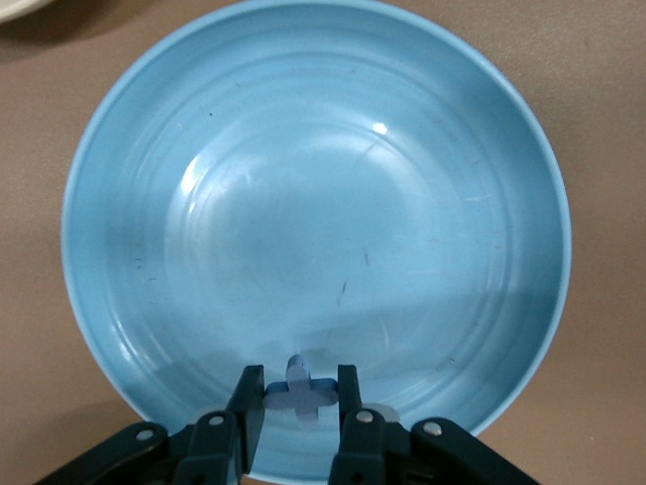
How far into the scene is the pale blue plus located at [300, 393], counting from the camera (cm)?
15.0 cm.
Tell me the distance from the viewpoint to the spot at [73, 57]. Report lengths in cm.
16.4 cm.
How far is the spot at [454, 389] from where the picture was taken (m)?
0.174 m.
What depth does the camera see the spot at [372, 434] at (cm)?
10.7 cm.
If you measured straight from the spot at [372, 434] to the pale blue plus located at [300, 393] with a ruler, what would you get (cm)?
4.9 cm.
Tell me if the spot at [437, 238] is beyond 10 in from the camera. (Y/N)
N.
